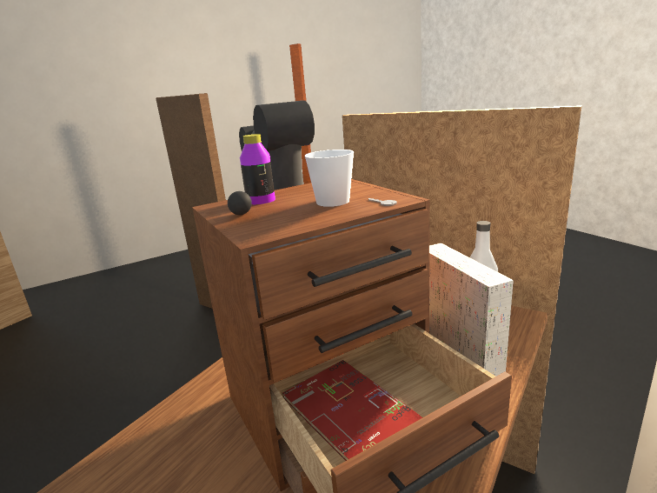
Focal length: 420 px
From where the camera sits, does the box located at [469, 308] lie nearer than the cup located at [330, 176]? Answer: No
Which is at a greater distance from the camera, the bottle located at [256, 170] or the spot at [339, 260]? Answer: The bottle located at [256, 170]
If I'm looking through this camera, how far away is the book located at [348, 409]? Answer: Approx. 68.9 cm
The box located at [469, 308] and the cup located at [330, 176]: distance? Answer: Approx. 36.5 cm
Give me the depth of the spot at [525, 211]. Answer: Approx. 117.5 cm
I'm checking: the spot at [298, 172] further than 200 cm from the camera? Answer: No
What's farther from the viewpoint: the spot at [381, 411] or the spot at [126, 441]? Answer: The spot at [126, 441]
